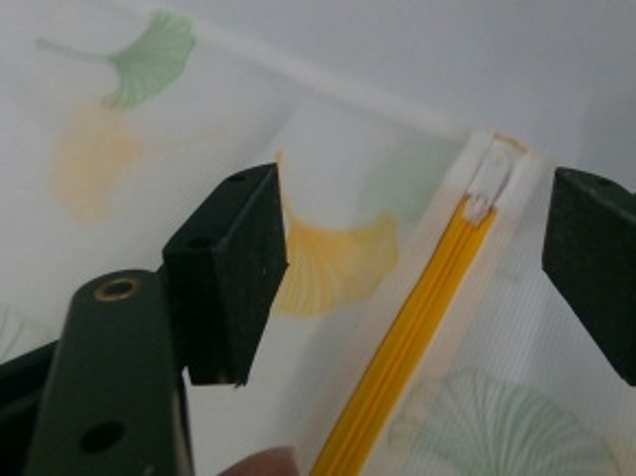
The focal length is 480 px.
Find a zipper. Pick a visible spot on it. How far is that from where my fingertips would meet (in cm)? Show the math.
Where the fingertips would meet: pixel (405, 192), depth ≈ 10.8 cm
Zipper: pixel (349, 442), depth ≈ 12.1 cm
Ahead = object depth - fingertip depth = 12.1 - 10.8 = 1.3 cm
Right of the fingertips ≈ -1.3 cm
Down from the fingertips ≈ 6.3 cm
Straight-line distance = √(ahead² + right² + down²) = √(1.3² + (-1.3)² + 6.3²) = 6.6 cm
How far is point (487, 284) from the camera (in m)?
0.145
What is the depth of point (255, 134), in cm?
17.1
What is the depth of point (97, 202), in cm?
15.5
